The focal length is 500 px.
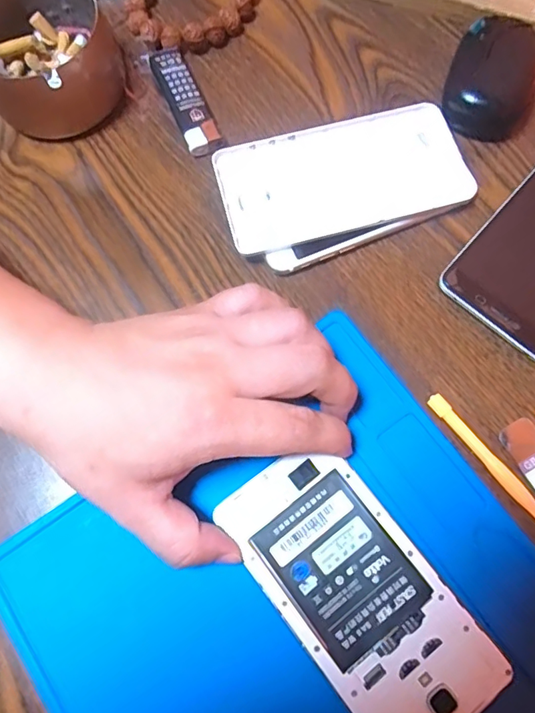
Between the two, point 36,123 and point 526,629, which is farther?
point 36,123

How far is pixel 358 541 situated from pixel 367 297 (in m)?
0.132

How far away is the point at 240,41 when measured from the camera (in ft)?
1.134

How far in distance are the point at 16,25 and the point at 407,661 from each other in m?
0.431

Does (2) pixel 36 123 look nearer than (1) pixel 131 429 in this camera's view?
No

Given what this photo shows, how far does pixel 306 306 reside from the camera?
0.289 metres

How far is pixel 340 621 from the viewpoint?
238 millimetres

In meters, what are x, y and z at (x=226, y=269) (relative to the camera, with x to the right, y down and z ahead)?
(-0.024, -0.052, 0.299)

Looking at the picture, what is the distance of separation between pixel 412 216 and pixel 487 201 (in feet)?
0.179

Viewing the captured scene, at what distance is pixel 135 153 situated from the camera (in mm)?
320

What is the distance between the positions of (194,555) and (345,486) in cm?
8.0

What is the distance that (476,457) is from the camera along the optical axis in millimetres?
261

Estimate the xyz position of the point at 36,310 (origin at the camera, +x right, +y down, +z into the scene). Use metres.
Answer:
(-0.112, -0.022, 0.245)

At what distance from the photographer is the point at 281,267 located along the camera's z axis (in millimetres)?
288

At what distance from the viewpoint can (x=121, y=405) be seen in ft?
0.711

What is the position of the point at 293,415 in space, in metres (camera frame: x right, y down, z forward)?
(0.012, 0.027, 0.226)

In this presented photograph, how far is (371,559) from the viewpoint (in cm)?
24.3

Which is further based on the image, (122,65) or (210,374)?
(122,65)

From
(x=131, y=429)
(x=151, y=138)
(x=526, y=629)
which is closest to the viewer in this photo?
(x=131, y=429)

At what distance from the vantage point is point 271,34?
344mm

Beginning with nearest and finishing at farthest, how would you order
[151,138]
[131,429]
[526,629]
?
[131,429] → [526,629] → [151,138]

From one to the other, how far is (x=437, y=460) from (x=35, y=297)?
221 millimetres

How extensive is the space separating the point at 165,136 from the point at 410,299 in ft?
0.612
